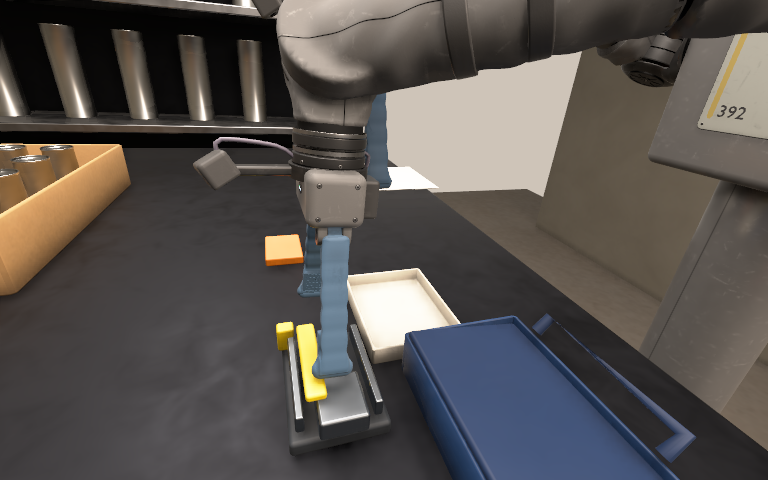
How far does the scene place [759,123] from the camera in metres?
0.485

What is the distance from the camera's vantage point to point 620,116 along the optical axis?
2289 mm

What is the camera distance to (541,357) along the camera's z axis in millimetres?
367

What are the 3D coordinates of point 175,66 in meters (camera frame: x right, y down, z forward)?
(-0.830, -0.691, 1.422)

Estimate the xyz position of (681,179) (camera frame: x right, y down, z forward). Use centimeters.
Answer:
(164.7, -33.5, 197.7)

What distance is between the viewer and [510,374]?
0.337m

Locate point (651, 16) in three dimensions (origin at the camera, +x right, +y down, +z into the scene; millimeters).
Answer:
(153, -128, 204)

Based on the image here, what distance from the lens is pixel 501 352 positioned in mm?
364

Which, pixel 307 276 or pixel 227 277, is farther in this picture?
pixel 227 277

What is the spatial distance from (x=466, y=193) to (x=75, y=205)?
11.659ft

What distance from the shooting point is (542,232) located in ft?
9.834

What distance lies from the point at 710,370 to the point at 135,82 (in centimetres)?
177.3

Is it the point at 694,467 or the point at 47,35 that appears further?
the point at 47,35

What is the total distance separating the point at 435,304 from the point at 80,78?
1.494 meters

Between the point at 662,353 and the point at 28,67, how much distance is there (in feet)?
6.853

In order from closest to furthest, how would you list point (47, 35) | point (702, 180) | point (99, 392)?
point (99, 392) → point (47, 35) → point (702, 180)

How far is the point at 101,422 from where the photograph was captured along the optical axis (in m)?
0.319

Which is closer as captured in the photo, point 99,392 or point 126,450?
point 126,450

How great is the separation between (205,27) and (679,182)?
2.470 metres

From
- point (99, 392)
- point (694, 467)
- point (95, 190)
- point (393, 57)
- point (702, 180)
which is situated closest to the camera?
point (393, 57)

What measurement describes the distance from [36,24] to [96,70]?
0.655 feet

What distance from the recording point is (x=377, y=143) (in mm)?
362

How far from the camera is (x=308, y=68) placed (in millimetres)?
249
